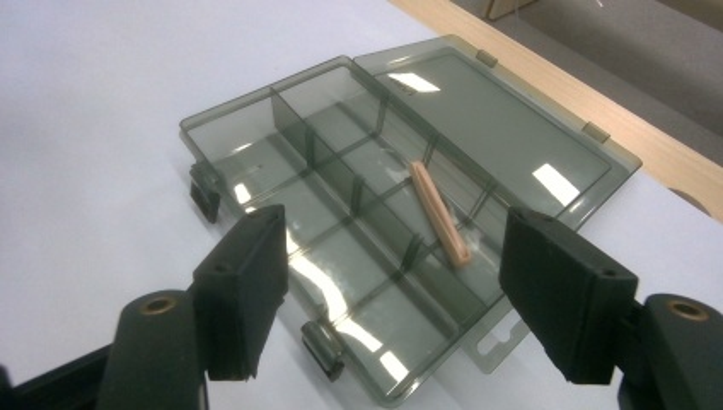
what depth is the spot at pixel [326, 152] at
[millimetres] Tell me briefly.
Close to 232 millimeters.
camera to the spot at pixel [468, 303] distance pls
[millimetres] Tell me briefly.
The depth is 186 millimeters.
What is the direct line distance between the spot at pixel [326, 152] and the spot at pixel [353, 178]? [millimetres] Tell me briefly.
Estimated: 28 millimeters.
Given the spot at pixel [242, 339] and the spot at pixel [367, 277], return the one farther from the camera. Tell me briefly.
Probably the spot at pixel [367, 277].
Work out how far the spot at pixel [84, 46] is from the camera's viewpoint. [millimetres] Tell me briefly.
Roughly 317 millimeters from the viewpoint.
